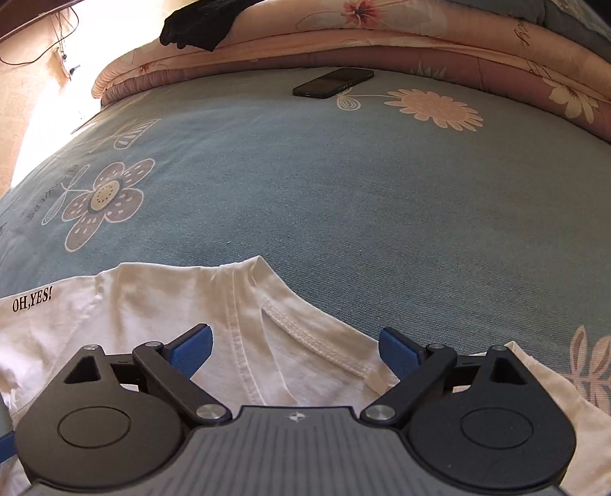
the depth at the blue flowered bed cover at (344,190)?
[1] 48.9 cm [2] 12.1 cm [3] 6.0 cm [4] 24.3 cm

4

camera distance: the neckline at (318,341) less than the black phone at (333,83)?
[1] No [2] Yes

2

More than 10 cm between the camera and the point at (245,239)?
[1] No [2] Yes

2

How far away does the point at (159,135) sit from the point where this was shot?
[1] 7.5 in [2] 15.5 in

2

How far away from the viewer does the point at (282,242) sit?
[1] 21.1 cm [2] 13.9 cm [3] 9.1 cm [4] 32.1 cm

1

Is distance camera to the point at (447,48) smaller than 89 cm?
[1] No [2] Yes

2

